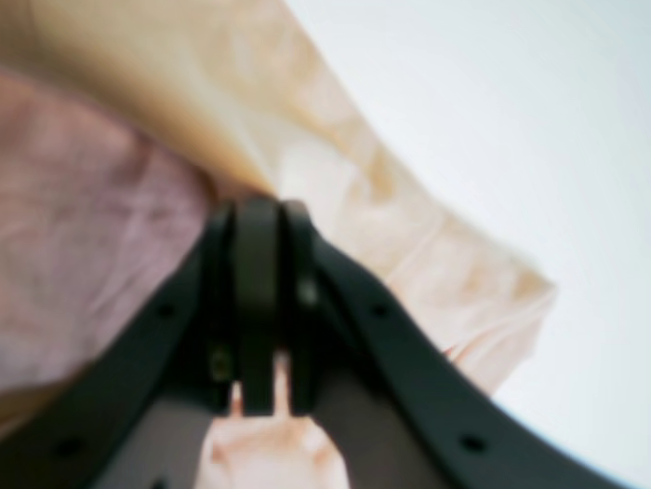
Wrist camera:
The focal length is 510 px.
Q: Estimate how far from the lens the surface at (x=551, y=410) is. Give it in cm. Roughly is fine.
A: 25 cm or so.
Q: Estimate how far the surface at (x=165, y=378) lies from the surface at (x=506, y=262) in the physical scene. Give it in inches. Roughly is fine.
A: 8 in
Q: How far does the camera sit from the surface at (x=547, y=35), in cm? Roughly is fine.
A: Roughly 23 cm from the viewpoint.
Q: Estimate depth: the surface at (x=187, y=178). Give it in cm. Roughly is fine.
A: Approximately 19 cm.
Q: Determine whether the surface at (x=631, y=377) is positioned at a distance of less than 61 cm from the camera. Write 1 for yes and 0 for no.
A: 1
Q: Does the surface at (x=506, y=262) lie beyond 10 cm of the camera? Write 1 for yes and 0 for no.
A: 1
